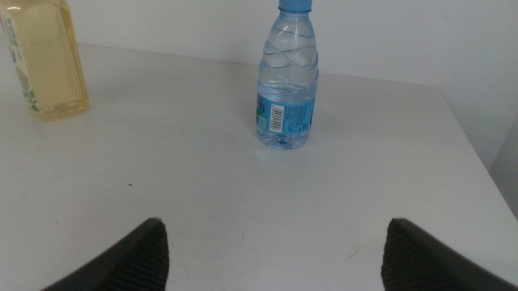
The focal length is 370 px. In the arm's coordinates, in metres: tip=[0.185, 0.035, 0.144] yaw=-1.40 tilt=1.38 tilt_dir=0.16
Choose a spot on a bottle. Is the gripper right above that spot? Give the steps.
Bottle: pixel (36, 19)
Where the gripper would land: below the picture
Error right in the picture ≈ -0.237 m
Error up in the picture ≈ 0.300 m
Picture right, in the arm's axes = (cos(yaw), sin(yaw)) = (cos(-1.40), sin(-1.40)) = (0.170, -0.985)
Picture up, in the arm's axes = (-sin(yaw), cos(yaw)) = (0.985, 0.170)
Move = error right × picture right + error up × picture up = -0.237 × (0.170, -0.985) + 0.300 × (0.985, 0.170) = (0.255, 0.284) m
New position = tip + move = (0.185, 0.035) + (0.255, 0.284) = (0.440, 0.319) m
Distance to move = √(0.255² + 0.284²) = 0.382 m
Lined up (within 0.02 m)? 0.382 ≥ 0.02, so no
